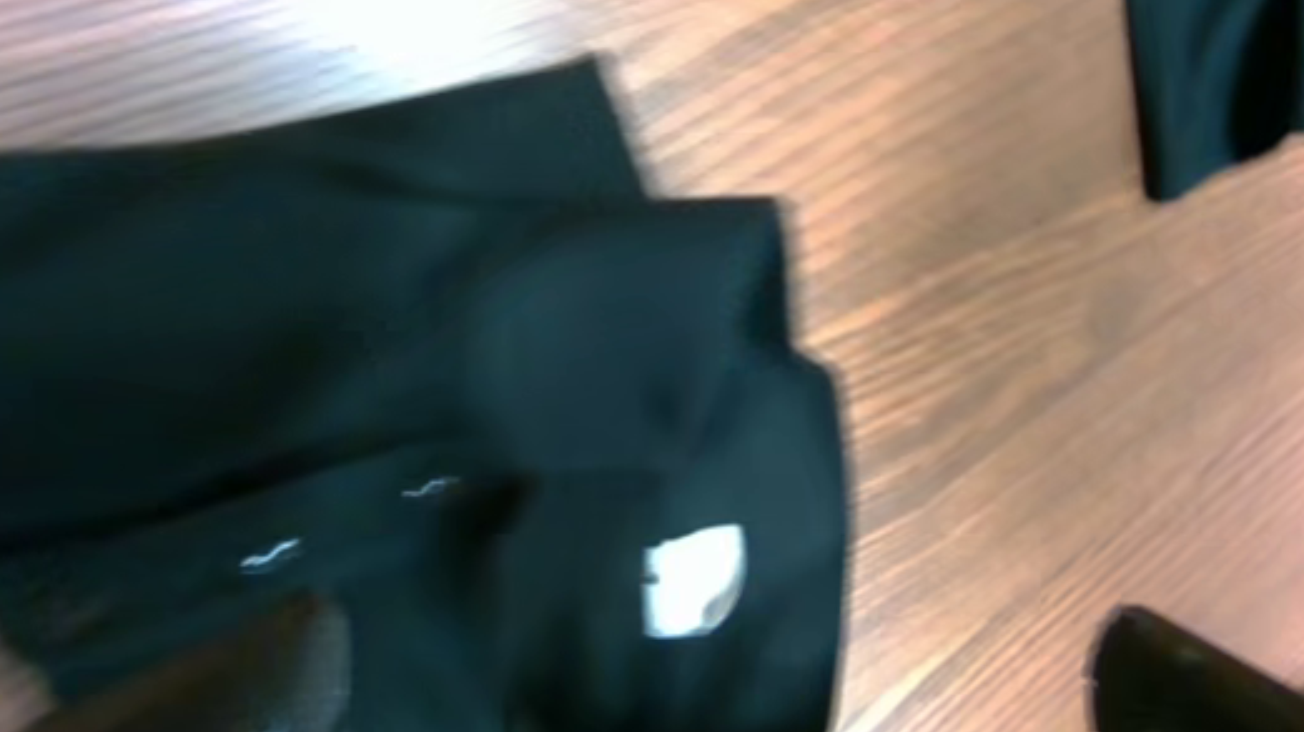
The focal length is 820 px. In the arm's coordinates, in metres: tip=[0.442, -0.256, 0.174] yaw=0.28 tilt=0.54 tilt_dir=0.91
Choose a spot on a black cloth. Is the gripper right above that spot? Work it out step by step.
Black cloth: at (344, 357)
Going straight down, the gripper lands at: (501, 408)
Offset right in the image ≈ -0.036 m
Offset up in the image ≈ 0.013 m
Image right, in the arm's axes = (cos(yaw), sin(yaw)) = (cos(0.28), sin(0.28)) = (0.961, 0.276)
Image up, in the arm's axes = (-sin(yaw), cos(yaw)) = (-0.276, 0.961)
Move = offset right * image right + offset up * image up = -0.036 * (0.961, 0.276) + 0.013 * (-0.276, 0.961) = (-0.038, 0.003) m
Target = tip + move = (0.442, -0.256) + (-0.038, 0.003) = (0.404, -0.253) m
Length of the move = sqrt((-0.038)^2 + 0.003^2) = 0.038 m
Lined up (within 0.02 m)? 0.038 >= 0.02, so no
